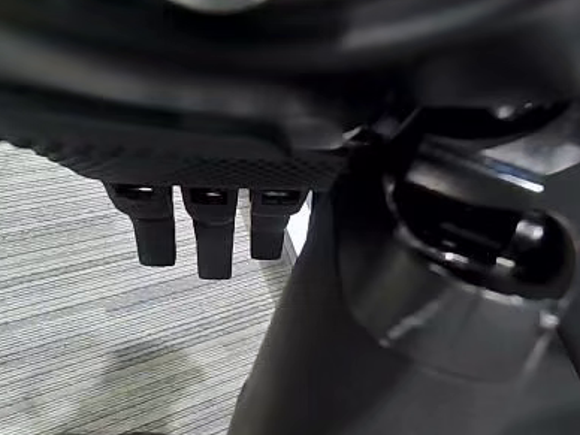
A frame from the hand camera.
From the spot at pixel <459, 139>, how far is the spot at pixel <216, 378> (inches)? approx. 25.0 inches
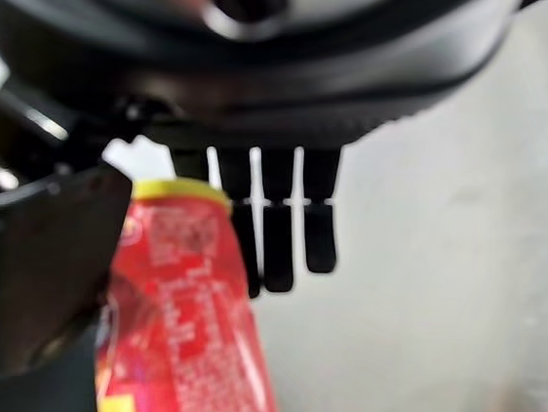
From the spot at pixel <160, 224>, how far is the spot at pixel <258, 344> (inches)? approx. 2.0 inches
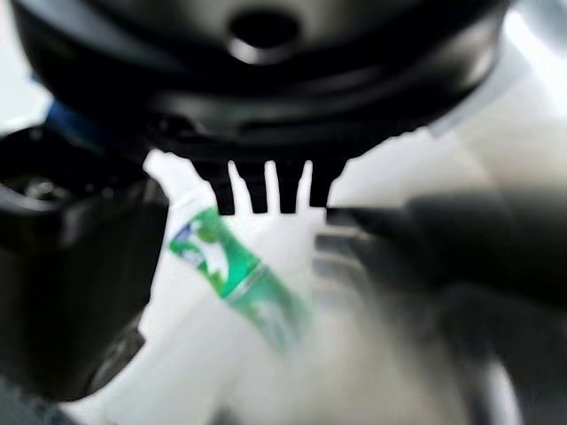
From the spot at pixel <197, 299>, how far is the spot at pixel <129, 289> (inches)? approx. 3.5 inches
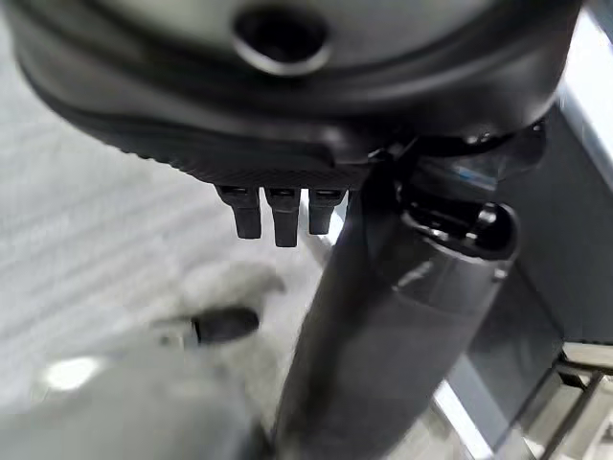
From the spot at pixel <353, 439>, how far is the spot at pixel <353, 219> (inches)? approx. 2.4 inches
